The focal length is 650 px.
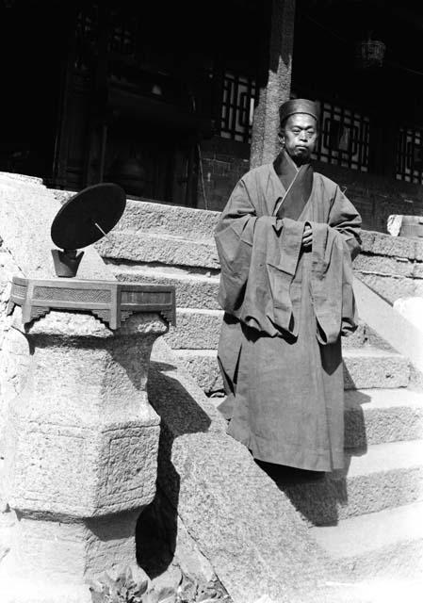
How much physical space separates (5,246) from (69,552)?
5.17ft

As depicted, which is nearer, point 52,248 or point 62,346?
point 62,346

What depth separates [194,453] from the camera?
9.06 ft

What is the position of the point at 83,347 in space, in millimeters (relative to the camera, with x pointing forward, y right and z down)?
(2445, -479, 171)

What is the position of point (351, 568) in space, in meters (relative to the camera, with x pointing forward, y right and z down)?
(3.03, 0.65, 1.24)

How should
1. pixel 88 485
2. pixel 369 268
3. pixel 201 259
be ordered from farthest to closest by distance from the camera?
pixel 369 268
pixel 201 259
pixel 88 485

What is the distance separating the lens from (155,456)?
8.61 feet

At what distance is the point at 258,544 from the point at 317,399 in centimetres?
86

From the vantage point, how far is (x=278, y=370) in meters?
3.18

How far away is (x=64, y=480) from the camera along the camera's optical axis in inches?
95.3

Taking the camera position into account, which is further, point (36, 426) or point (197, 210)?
point (197, 210)

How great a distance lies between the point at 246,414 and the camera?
128 inches

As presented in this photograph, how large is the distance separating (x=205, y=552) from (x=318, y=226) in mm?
1662

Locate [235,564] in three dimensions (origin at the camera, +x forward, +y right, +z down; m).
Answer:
(2.49, 0.09, 1.00)

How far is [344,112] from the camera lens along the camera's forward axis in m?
11.4

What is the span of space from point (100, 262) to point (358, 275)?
3.49 m

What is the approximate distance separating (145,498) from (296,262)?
1.37m

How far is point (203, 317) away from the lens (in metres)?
4.11

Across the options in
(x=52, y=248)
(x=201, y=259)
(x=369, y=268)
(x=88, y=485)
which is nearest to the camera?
(x=88, y=485)

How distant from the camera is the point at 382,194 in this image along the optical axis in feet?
38.9

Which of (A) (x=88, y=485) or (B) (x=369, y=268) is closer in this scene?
(A) (x=88, y=485)

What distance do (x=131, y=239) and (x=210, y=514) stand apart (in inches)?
88.9

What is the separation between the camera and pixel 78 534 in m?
2.47
